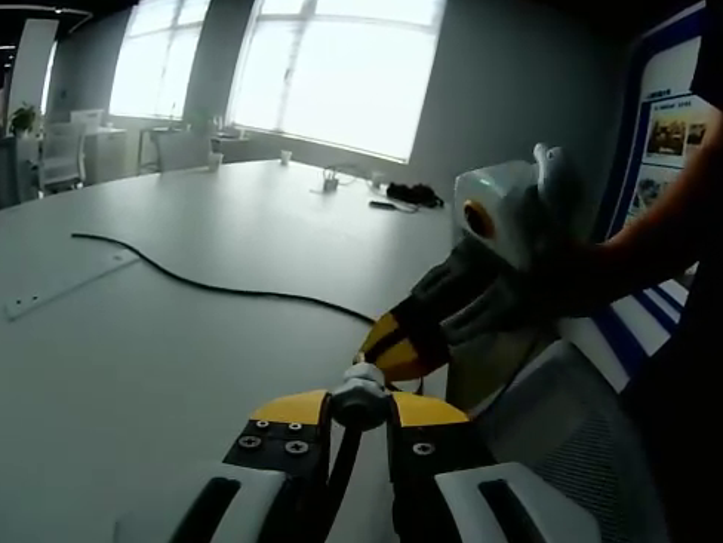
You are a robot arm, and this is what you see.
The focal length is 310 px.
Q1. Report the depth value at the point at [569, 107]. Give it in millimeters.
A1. 1682 mm

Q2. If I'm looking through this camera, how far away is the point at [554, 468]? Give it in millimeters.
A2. 201 mm

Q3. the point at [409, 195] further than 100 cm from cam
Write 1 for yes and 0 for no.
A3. 1

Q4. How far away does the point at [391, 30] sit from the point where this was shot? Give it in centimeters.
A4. 198.5 cm

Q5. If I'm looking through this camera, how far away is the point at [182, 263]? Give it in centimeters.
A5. 52.7 cm

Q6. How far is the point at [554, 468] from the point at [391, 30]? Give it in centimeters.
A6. 277.4 cm

